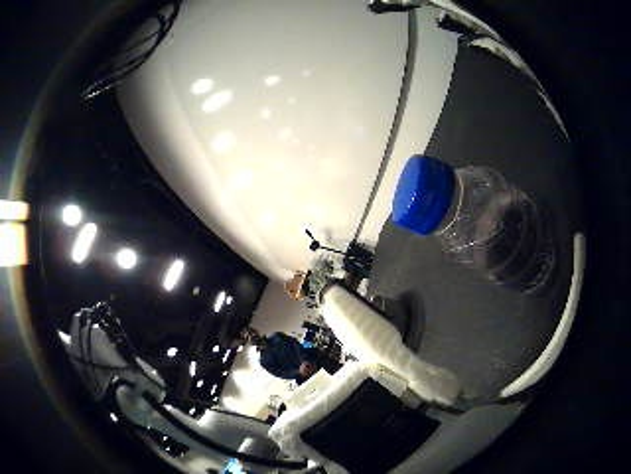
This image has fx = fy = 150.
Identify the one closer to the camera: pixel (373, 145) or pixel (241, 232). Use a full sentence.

Between pixel (373, 145) and pixel (241, 232), the lens is nearest to pixel (373, 145).

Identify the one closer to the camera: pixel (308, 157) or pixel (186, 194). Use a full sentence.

Between pixel (308, 157) and pixel (186, 194), the lens is nearest to pixel (308, 157).

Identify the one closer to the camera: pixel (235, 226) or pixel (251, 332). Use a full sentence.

Between pixel (235, 226) and pixel (251, 332), the lens is nearest to pixel (251, 332).

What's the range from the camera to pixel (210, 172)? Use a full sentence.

Pixel (210, 172) lies at roughly 1.19 m from the camera.

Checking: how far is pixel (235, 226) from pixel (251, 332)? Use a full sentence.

The Euclidean distance from pixel (235, 226) to pixel (251, 332) measures 1.53 m.

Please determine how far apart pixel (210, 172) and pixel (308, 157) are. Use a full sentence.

A straight line from pixel (210, 172) to pixel (308, 157) would be 1.07 m long.

